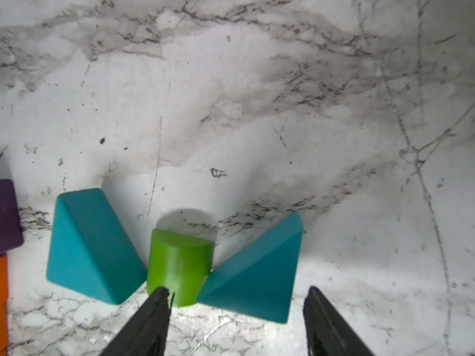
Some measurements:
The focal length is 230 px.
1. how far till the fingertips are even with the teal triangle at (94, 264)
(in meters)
0.02 m.
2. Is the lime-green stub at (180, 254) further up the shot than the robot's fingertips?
Yes.
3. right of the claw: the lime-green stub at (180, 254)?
No.
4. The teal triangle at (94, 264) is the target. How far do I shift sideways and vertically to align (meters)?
Left by 0.07 m, up by 0.00 m.
